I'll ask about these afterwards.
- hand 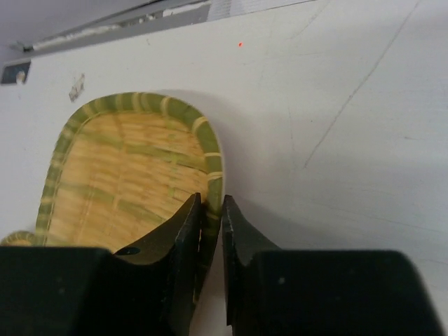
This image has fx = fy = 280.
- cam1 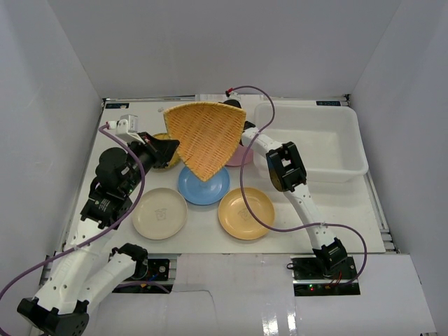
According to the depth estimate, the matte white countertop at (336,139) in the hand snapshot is 14 cm from the camera.
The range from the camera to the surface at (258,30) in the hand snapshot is 18 cm.
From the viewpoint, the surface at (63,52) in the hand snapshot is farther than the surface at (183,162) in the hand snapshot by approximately 16 cm.
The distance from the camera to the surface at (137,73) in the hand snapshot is 24 cm.
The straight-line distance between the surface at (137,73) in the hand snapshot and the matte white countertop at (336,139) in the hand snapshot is 18 cm.
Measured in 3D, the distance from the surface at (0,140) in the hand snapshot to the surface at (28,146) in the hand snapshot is 10 cm.
